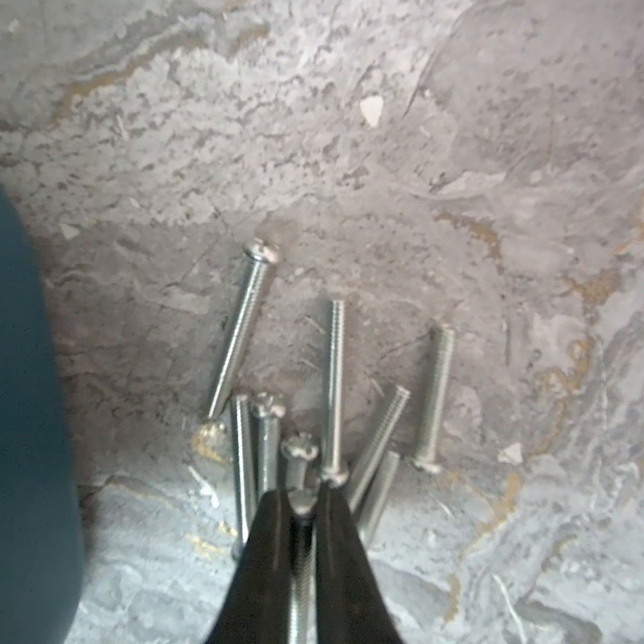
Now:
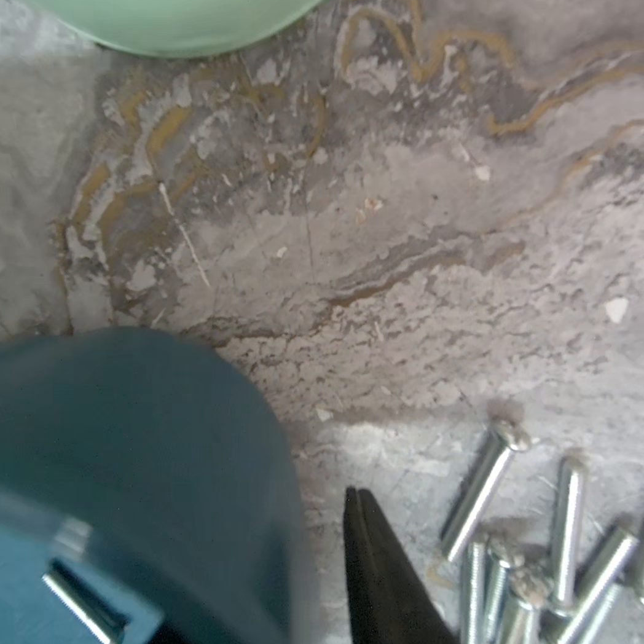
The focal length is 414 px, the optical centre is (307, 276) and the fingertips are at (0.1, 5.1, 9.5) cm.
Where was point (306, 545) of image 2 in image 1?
[58, 400]
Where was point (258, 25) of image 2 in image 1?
out of view
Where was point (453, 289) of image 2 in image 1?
[198, 77]
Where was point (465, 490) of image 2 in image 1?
[227, 330]
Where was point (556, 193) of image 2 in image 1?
out of view
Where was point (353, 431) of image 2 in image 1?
[101, 253]
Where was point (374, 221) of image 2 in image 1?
out of view
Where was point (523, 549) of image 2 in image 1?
[297, 410]
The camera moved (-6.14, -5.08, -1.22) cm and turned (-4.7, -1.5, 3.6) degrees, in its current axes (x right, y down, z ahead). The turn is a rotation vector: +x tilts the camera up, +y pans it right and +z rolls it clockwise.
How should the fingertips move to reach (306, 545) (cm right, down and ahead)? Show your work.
In image 1: (58, 400)
Lens distortion: small
Corrected for the turn = (58, 400) rotated by (4.7, 1.5, -3.6) degrees = (85, 377)
Shift in x = 85 - 306 = -221 px
Pixels from centre = 85 - 307 = -222 px
Depth = (focal length * move right - pixels from centre * move ahead) / shift = (414 * (-6.14) - (-222) * (-1.22)) / (-221) = (-2541.96 - 270.84) / (-221) = -2812.8 / (-221) = 12.7 cm
Right of the camera ~ 0.0 cm
Down from the camera ~ 7.7 cm
From the fingertips = (right, down, depth) - fingertips = (0.0, 7.7, 12.7) - (0.1, 5.1, 9.5) = (-0.1, 2.6, 3.2) cm
If I closed now, would that point be between the fingertips? no
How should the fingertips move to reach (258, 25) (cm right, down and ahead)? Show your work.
In image 1: out of view, so can't triangulate
Depth ~ 8.7 cm
Right of the camera ~ -1.0 cm
Down from the camera ~ -4.9 cm
From the fingertips = (right, down, depth) - fingertips = (-1.0, -4.9, 8.7) - (0.1, 5.1, 9.5) = (-1.1, -10.0, -0.8) cm
If I closed now, would that point be between the fingertips? no
